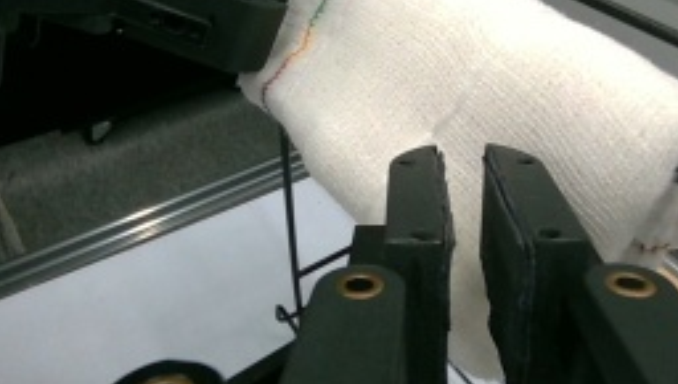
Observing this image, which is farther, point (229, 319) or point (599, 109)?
point (229, 319)

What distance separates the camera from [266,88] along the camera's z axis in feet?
0.578

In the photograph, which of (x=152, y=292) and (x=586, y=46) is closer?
(x=586, y=46)

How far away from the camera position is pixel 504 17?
0.431 ft

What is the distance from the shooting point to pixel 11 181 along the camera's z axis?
1.455 meters

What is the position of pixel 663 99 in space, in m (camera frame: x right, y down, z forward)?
(0.065, -0.019, 0.108)

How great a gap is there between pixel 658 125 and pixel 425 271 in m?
0.064

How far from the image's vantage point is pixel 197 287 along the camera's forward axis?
42.2 centimetres

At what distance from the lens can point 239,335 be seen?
1.289 feet

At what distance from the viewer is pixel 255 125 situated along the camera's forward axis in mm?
1647

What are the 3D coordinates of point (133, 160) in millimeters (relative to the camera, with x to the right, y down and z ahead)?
(-509, -83, 1520)

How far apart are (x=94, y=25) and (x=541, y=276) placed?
0.427 feet

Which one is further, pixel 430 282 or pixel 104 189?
pixel 104 189

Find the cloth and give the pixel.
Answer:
[475,88]

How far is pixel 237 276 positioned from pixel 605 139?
1.141 ft

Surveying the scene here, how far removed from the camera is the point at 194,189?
146.7 centimetres

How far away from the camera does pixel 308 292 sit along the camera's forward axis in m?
0.415

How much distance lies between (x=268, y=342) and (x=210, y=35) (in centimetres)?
26.8
